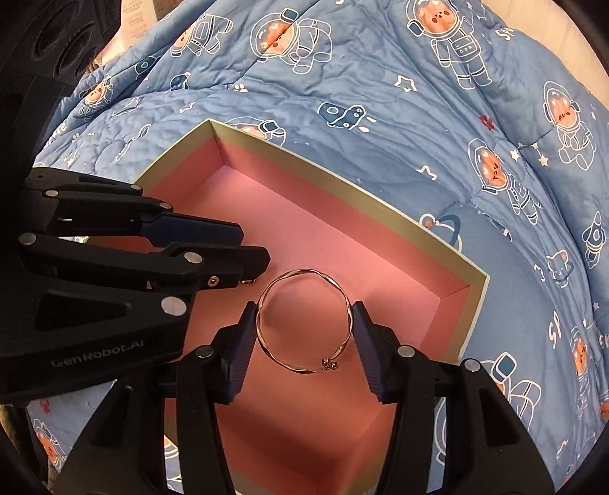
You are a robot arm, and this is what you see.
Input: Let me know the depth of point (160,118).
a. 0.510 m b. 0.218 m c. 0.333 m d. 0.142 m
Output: b
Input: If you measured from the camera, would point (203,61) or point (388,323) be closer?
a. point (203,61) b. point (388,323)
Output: b
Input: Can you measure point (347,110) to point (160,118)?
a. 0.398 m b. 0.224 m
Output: b
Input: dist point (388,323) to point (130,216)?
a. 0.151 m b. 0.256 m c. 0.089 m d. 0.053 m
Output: a
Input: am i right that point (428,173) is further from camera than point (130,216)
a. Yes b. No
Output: a
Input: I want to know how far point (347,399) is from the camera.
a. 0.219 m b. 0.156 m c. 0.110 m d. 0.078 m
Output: c
